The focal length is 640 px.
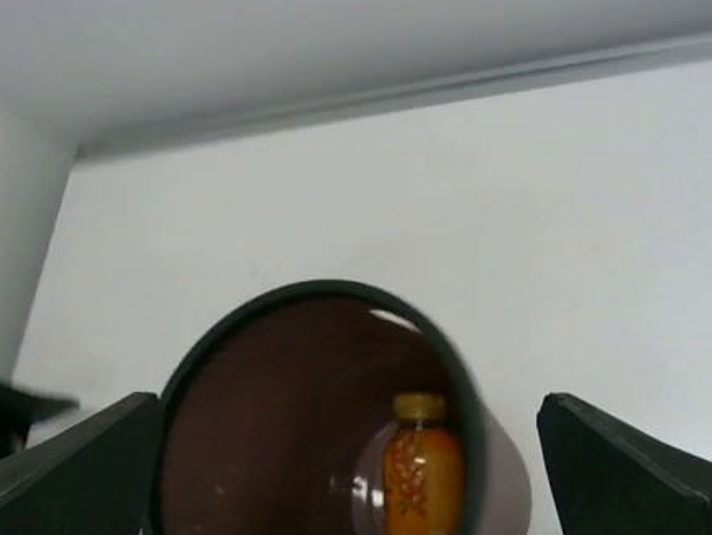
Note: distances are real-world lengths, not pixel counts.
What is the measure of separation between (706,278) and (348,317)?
0.312 m

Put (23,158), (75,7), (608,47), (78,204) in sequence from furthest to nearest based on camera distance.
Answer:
1. (23,158)
2. (78,204)
3. (75,7)
4. (608,47)

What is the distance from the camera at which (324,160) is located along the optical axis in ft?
2.344

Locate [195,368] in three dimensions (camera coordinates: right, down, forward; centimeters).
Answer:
(-9.3, 5.9, 36.9)

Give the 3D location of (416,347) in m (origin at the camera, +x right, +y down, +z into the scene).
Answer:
(0.038, 0.050, 0.396)

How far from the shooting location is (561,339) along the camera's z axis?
530mm

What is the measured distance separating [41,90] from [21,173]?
6.12 inches

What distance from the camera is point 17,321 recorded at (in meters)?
0.919

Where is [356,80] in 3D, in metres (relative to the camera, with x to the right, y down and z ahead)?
(0.001, -0.211, 0.741)

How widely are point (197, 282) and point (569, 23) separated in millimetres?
466

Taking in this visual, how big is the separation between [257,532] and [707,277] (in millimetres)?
393

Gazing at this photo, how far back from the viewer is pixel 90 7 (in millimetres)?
696

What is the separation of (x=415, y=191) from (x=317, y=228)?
11.0 centimetres

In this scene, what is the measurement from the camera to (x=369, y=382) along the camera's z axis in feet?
1.516

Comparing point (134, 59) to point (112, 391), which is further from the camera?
point (134, 59)

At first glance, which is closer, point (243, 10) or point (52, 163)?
point (243, 10)

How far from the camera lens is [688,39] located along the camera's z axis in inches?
23.48

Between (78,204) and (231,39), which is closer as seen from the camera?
(231,39)

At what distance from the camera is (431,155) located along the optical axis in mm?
659

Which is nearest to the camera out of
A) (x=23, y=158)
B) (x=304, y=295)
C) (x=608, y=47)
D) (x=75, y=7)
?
(x=304, y=295)

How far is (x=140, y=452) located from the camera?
13.4 centimetres

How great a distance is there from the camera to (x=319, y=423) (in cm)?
46.3

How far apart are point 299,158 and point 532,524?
1.486 ft
